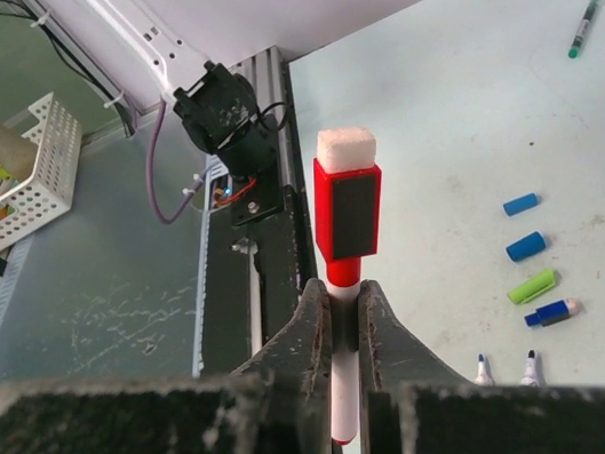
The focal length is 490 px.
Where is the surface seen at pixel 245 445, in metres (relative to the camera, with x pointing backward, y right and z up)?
(-0.042, -0.005, -0.018)

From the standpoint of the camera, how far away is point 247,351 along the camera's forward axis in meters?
0.495

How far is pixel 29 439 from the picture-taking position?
3.4 cm

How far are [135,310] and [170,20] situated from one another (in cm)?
50.1

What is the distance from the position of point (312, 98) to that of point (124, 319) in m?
0.393

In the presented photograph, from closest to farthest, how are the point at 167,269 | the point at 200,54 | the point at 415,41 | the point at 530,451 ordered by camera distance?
the point at 530,451, the point at 200,54, the point at 167,269, the point at 415,41

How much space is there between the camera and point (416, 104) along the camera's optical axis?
0.610 metres

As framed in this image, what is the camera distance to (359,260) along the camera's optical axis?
0.393ft

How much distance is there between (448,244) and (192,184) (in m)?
0.395

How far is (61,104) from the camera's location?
0.994 metres

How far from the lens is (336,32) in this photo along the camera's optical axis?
2.851 feet

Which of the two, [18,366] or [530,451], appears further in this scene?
[18,366]

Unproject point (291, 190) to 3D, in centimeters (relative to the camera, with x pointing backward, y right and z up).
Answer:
(-61.5, -1.3, 4.5)

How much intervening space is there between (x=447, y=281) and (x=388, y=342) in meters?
0.368

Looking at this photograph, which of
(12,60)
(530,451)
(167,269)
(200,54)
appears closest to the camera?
(530,451)

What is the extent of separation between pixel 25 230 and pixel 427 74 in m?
0.677

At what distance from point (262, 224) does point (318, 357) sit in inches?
20.26

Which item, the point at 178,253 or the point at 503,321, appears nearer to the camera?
the point at 503,321

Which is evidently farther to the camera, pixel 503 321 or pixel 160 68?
pixel 160 68

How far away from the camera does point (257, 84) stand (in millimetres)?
829

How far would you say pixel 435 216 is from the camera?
1.617ft

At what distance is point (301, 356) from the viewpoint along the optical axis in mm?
89

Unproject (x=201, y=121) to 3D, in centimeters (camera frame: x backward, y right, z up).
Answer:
(-56.6, -11.1, 11.8)
